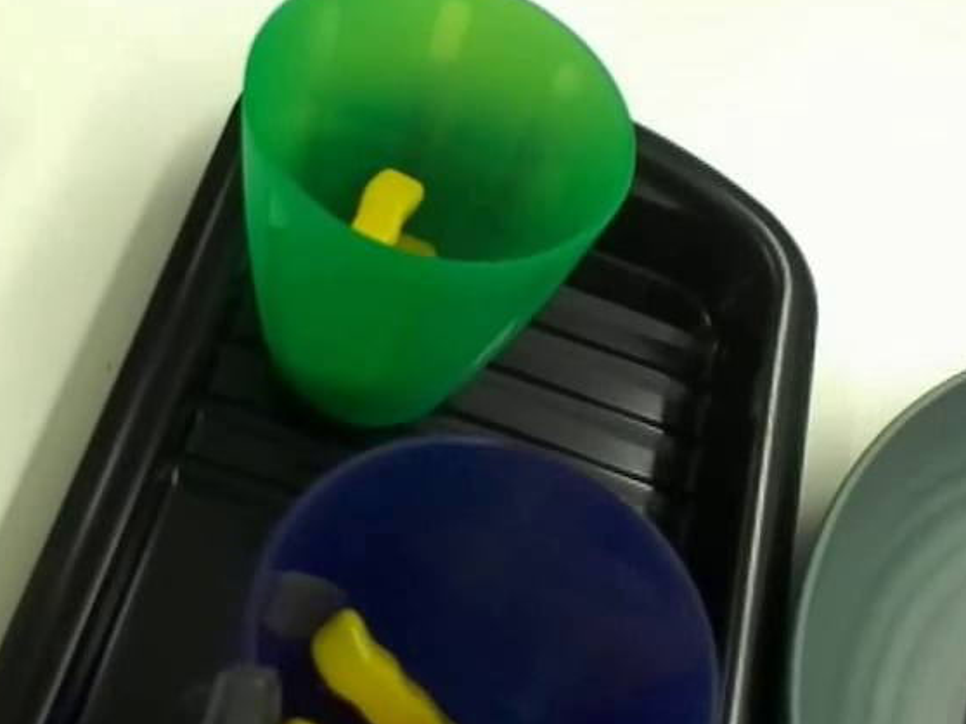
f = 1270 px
How wide is the green cup at x=423, y=77, for grasping purposes in inches?
2.9
how far the black rectangular tray at x=653, y=376 from the blue cup at x=523, y=593
Measure in inches.
4.4
What is the depth value of the green cup at x=423, y=77 in inches?
10.9
